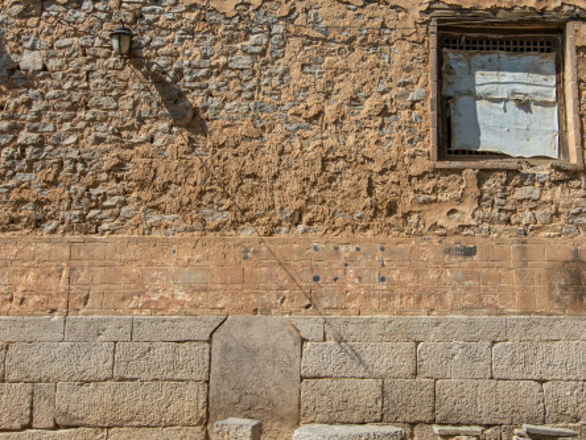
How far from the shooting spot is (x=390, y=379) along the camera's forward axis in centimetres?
495

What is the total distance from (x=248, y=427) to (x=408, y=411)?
1203 millimetres

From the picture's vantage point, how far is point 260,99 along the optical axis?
5.33 meters

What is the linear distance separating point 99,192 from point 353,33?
8.07ft

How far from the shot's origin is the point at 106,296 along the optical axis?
529 centimetres

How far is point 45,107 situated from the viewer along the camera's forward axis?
5452 millimetres

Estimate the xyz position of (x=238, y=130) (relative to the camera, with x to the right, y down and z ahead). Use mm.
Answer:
(-444, -743, 5304)

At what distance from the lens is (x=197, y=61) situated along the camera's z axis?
5.38 metres

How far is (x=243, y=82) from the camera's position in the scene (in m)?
5.35

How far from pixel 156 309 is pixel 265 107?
6.02ft

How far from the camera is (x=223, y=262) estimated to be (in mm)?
5216

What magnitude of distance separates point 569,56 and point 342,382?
327cm

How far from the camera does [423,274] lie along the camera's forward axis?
505cm

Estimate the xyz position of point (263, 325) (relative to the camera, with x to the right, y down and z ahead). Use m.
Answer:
(-0.22, 0.82, 5.11)

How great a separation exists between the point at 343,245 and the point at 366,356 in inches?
34.4

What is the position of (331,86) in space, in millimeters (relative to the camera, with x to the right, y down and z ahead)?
(327, -1116, 5283)

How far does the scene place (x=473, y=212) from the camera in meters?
5.08

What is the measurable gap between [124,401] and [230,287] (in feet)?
3.77
